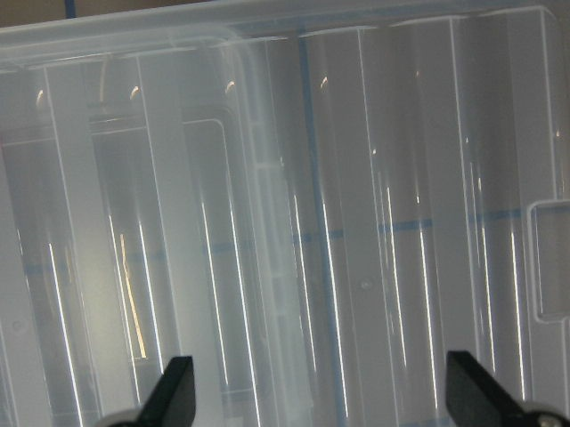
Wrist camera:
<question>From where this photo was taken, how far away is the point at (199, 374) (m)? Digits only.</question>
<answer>0.308</answer>
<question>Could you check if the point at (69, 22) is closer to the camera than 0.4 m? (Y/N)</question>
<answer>Y.</answer>
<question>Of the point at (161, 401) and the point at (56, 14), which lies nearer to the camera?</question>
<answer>point at (161, 401)</answer>
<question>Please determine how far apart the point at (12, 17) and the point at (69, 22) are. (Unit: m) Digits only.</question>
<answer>0.244</answer>
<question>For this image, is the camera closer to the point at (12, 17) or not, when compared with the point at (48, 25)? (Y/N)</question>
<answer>N.</answer>
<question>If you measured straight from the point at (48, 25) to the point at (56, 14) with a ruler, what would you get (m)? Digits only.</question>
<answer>0.216</answer>
